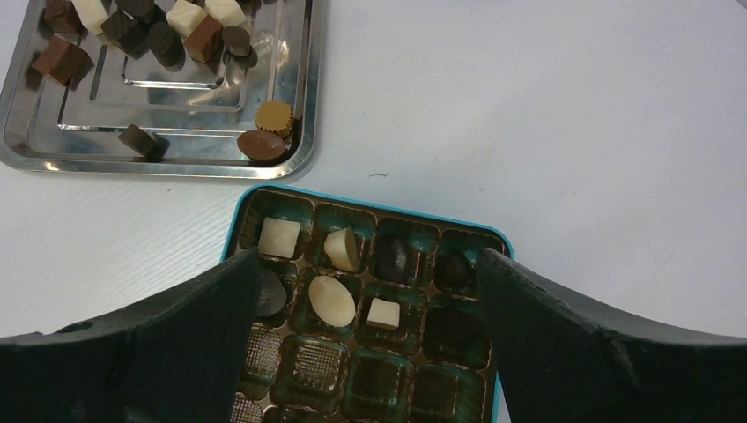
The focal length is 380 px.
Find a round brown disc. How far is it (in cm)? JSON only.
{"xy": [260, 144], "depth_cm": 30.0}
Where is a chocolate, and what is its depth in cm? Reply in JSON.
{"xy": [203, 41], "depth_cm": 31.7}
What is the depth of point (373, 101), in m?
0.332
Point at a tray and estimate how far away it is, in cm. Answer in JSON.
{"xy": [193, 105], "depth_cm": 32.5}
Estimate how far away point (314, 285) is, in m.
0.268
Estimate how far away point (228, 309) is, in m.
0.114
